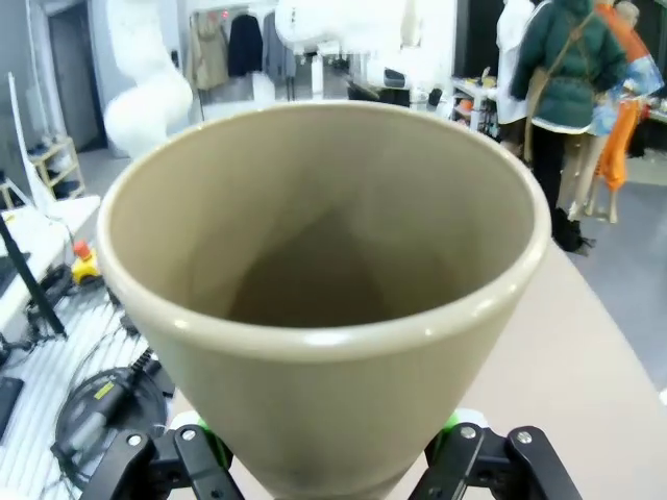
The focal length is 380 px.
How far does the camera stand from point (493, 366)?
1.341 ft

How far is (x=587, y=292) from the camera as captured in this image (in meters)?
0.500

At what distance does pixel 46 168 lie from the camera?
95.65 inches

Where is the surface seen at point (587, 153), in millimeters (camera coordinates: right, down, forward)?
(1429, -630, 1754)

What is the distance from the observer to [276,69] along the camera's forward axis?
338.2 cm

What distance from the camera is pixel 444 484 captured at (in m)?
0.078

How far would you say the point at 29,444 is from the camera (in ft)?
1.428

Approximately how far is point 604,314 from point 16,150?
121.4 centimetres

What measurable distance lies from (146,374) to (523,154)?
2182mm

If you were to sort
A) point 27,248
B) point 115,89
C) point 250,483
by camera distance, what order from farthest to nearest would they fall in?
1. point 115,89
2. point 27,248
3. point 250,483

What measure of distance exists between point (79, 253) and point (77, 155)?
4510 mm

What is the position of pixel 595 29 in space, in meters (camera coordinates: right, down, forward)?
(1.191, -1.075, 1.189)

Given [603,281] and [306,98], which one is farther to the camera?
[306,98]

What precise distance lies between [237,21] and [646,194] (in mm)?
4320

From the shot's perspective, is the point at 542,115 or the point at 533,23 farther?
the point at 542,115

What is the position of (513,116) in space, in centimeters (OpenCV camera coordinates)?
(102.7, -85.6, 190.8)

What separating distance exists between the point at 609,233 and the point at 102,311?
2845mm

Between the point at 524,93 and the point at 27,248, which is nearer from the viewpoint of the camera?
the point at 27,248

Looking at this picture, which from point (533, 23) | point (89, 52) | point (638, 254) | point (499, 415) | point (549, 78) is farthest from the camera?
point (89, 52)

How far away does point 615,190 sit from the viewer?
2169 mm

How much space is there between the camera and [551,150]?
1633 millimetres

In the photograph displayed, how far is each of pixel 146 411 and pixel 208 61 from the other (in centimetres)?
364.7

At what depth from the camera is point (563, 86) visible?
1.388 meters
